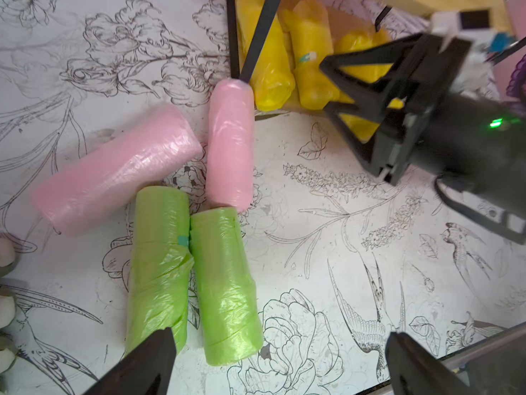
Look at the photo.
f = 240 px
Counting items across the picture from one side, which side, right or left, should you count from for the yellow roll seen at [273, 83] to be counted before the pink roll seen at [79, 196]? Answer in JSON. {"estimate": "right"}
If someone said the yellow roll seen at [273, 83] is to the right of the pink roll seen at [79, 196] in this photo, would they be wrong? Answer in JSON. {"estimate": "no"}
